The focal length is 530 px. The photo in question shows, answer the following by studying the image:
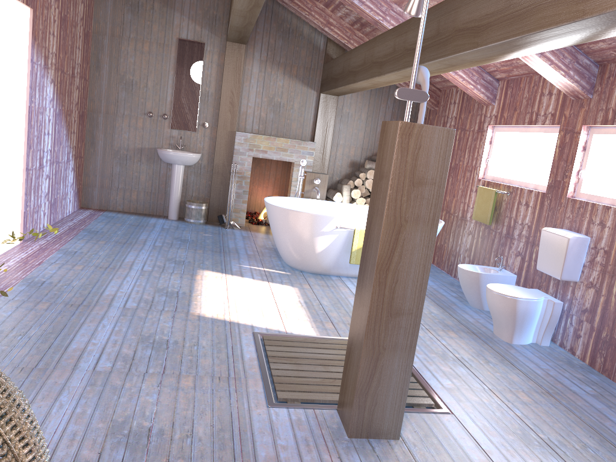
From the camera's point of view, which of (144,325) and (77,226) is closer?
(144,325)

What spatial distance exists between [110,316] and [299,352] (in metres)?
1.30

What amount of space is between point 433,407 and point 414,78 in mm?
1769

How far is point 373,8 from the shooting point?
5.29 m

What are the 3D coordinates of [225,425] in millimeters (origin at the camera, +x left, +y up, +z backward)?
(381, -901, -2478)

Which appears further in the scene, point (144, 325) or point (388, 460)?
point (144, 325)

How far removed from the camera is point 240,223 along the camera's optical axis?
7.53 m

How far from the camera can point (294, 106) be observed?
7.55 m

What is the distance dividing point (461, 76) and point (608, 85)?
5.75 feet

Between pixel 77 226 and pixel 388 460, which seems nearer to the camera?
pixel 388 460

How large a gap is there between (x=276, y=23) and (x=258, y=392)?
580 centimetres

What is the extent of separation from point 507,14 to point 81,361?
292 centimetres

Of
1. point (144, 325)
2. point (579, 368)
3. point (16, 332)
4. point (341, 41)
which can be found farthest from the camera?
point (341, 41)

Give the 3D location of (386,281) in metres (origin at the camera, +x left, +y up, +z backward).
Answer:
(-0.35, -0.23, -2.39)

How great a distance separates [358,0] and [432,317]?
10.3 ft

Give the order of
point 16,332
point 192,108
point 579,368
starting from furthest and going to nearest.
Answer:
point 192,108, point 579,368, point 16,332

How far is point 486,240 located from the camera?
5552 millimetres

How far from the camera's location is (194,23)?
711 centimetres

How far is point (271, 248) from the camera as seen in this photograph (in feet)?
21.0

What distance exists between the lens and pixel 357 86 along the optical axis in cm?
595

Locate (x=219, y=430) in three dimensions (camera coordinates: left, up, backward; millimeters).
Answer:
(401, -908, -2428)

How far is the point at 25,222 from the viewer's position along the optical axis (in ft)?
17.0

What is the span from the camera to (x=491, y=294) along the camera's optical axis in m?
4.16
